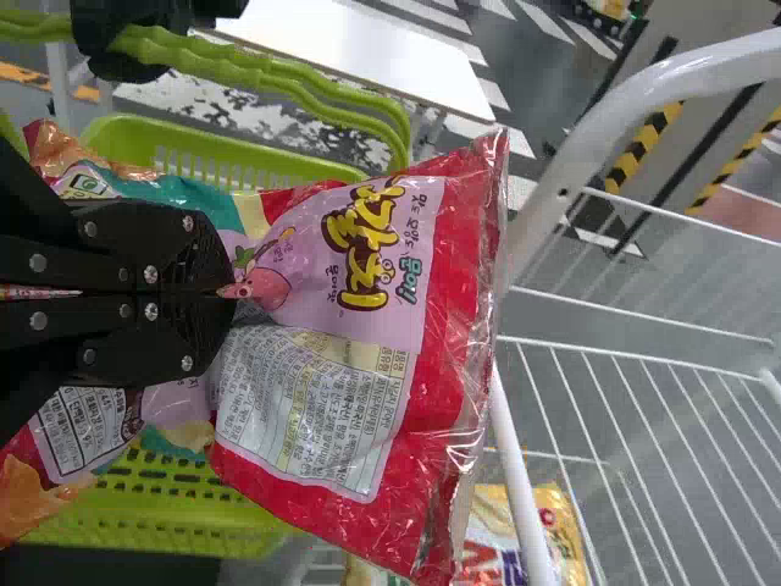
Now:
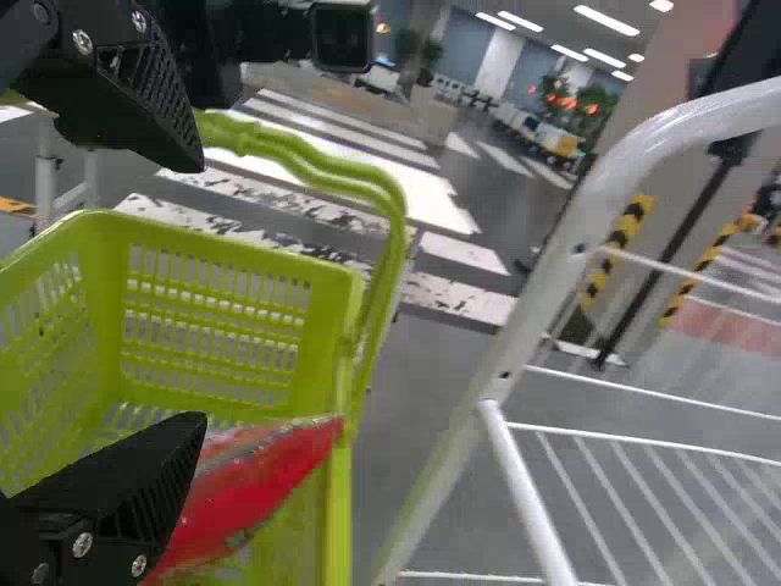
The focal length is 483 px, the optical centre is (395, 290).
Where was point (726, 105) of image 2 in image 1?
[721, 60]
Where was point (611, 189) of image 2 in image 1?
[597, 141]
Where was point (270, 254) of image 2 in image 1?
[285, 160]
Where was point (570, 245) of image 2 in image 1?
[555, 190]
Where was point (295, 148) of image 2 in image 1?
[306, 77]
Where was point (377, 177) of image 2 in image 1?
[382, 108]
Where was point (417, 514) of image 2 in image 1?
hidden
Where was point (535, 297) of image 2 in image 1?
[520, 233]
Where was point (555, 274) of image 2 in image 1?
[539, 214]
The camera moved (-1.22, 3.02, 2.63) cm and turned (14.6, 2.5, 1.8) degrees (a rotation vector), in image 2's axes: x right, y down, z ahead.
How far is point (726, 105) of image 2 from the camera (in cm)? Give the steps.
In image 1: (721, 60)
Lens distortion: small
Corrected for the turn = (721, 60) rotated by (-14.6, -2.5, -1.8) degrees = (662, 193)
Parallax in y = 193 - 105 = 88 px
Pixels from centre = 193 - 290 = -97 px
Depth = (focal length * move down - pixels from centre * move ahead) / parallax = (483 * 3.02 - (-97) * 2.63) / 88 = (1458.66 - (-255.11)) / 88 = 1713.77 / 88 = 19.5 cm
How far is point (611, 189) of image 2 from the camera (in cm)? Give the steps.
In image 1: (597, 141)
Lens distortion: small
Corrected for the turn = (597, 141) rotated by (-14.6, -2.5, -1.8) degrees = (562, 264)
Parallax in y = 264 - 189 = 75 px
Pixels from centre = 264 - 290 = -26 px
Depth = (focal length * move down - pixels from centre * move ahead) / parallax = (483 * 3.02 - (-26) * 2.63) / 75 = (1458.66 - (-68.38)) / 75 = 1527.04 / 75 = 20.4 cm
